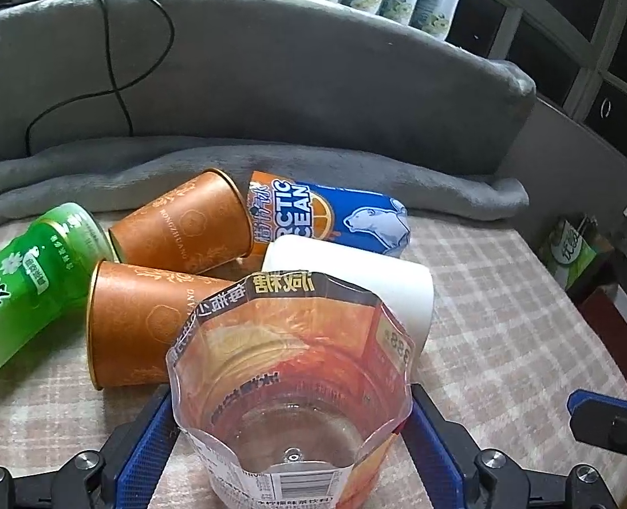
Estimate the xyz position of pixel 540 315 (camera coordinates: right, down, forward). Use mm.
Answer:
(251, 59, 325)

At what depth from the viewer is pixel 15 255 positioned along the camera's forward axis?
14.8 cm

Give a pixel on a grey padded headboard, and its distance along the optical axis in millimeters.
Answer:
(240, 76), 286 millimeters

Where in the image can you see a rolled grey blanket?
(182, 173)

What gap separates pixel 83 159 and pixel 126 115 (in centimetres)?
5.5

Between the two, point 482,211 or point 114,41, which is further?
point 482,211

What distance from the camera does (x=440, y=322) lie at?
27.9cm

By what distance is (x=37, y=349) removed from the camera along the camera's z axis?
0.555 feet

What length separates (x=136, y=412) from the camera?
16.4 cm

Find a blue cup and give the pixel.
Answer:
(337, 213)

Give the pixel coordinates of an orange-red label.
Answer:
(291, 402)

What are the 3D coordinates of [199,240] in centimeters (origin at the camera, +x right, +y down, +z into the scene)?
(-7.1, -1.0, 21.3)

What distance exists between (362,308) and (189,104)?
0.265 m

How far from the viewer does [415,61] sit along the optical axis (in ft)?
1.065

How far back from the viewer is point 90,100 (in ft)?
0.800

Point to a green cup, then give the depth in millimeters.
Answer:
(16,287), 141 millimeters

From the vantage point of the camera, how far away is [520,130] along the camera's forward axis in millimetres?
429

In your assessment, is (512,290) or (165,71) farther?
(512,290)

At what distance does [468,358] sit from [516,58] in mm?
1516

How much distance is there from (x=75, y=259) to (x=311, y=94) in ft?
0.843

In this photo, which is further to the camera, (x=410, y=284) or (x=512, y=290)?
(x=512, y=290)

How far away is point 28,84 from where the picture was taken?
207 millimetres
